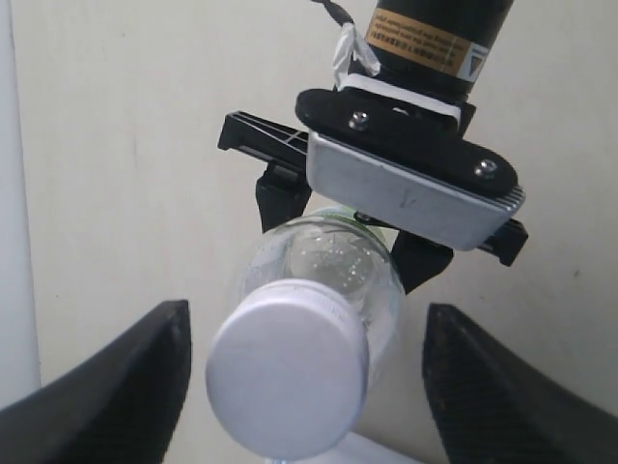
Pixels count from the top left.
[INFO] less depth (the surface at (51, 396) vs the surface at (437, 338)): the surface at (51, 396)
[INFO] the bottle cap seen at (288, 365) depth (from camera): 4.4in
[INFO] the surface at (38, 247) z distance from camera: 18.3in
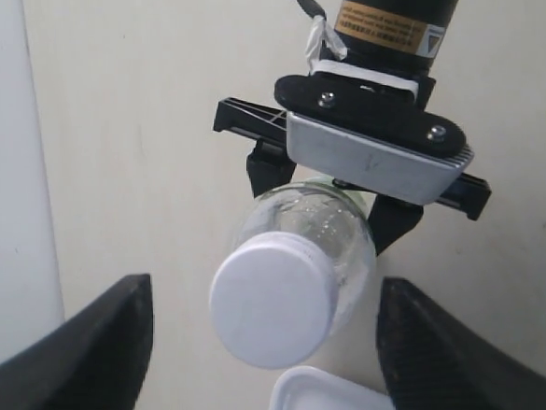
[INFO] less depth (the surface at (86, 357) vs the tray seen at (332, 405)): the surface at (86, 357)
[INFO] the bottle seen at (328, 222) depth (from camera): 7.3in
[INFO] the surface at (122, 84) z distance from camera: 18.8in
